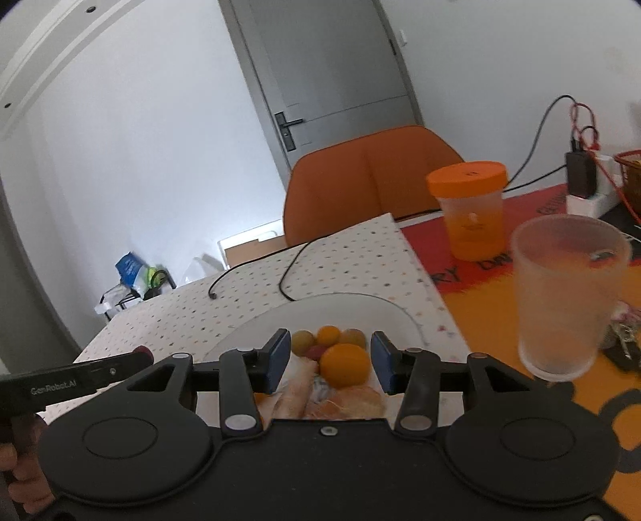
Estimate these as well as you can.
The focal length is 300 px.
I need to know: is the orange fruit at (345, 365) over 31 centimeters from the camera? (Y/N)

N

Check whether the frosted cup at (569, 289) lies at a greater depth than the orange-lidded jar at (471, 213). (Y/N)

N

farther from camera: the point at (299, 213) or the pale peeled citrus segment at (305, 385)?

Farther: the point at (299, 213)

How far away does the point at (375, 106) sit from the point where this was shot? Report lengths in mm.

Approximately 1504 millimeters.

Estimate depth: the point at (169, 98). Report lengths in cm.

142.9 centimeters, roughly.

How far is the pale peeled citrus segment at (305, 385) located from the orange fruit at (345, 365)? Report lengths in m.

Roughly 0.035 meters.

